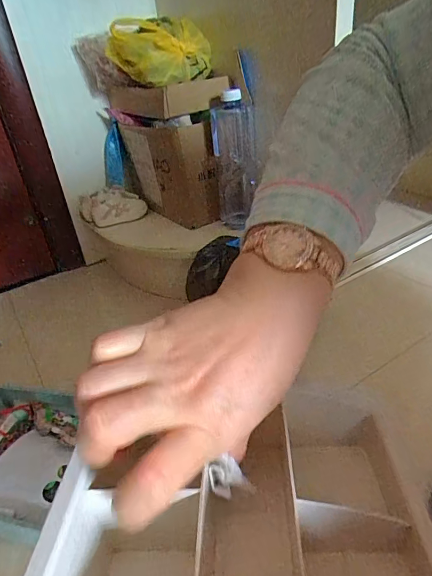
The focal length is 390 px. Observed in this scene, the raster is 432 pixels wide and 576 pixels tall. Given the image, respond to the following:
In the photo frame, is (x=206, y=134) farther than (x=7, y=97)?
No

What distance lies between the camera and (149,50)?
0.745m

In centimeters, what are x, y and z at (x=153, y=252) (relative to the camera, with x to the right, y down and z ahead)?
(-13.9, -8.0, 85.9)

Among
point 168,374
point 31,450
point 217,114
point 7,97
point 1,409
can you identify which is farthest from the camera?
point 7,97

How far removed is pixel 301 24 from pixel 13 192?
0.849m

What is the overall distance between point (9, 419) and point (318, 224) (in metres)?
0.586

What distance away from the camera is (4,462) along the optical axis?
0.527m

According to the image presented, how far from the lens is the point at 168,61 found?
763mm

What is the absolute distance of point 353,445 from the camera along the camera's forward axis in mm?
294

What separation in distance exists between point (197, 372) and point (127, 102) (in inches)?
37.23

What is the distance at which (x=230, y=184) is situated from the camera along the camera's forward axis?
85.2cm

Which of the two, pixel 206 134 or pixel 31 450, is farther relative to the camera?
pixel 206 134

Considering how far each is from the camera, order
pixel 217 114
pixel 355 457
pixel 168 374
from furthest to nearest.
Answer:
pixel 217 114, pixel 355 457, pixel 168 374

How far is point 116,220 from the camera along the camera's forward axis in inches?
38.14

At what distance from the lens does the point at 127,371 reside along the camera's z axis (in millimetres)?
202

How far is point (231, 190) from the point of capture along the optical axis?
86.0 cm

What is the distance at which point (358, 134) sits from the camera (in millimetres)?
255

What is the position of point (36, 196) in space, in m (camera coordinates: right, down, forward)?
(-0.495, -0.254, 1.066)

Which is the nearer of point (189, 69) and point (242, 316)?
point (242, 316)

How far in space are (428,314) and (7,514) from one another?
787mm

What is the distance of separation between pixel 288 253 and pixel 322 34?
54.1 centimetres

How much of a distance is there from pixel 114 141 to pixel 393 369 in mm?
822

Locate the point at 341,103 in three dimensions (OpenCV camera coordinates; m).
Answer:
(0.085, -0.125, 0.261)
